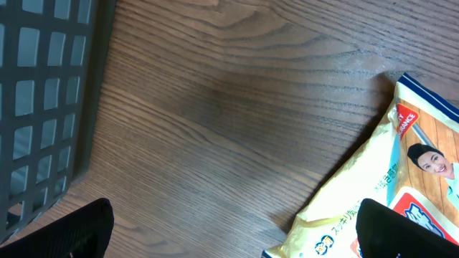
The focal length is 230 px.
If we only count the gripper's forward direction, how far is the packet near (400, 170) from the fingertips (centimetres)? 8.8 centimetres
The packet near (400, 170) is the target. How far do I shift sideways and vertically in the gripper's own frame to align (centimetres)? right by 14.3 centimetres, down by 4.4 centimetres
